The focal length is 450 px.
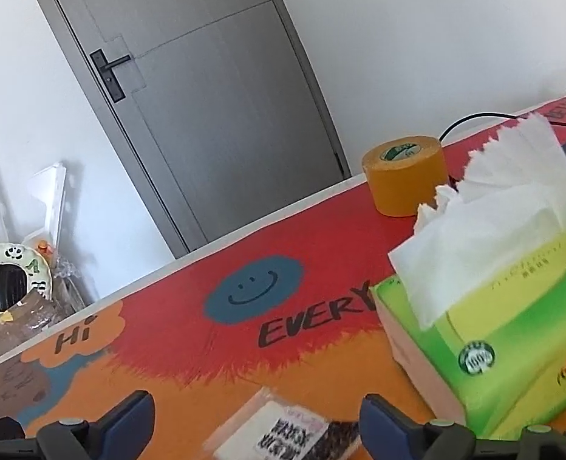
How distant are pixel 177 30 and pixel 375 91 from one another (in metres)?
0.848

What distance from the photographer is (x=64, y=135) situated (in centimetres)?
167.2

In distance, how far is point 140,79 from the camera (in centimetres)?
168.7

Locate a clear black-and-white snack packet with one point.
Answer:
(283, 450)

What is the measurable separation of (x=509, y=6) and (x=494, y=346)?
696mm

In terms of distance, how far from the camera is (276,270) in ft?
1.357

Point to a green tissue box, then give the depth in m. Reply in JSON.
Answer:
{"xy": [538, 329], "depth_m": 0.164}

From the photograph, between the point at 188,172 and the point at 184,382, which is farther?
the point at 188,172

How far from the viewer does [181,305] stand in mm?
422

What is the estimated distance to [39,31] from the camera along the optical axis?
4.934 feet

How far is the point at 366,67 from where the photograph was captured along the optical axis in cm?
133.0

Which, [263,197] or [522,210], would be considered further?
[263,197]

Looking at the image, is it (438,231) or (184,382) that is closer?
(438,231)

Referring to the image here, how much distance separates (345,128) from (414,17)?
89.1 cm

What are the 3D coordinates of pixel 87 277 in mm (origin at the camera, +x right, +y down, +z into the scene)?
(-871, 196, 1893)

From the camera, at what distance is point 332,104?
1.812 metres

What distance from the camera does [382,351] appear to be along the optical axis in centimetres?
27.6

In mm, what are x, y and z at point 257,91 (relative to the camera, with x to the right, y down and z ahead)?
(-98, -579, 1831)

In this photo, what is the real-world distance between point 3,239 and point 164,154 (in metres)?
0.757
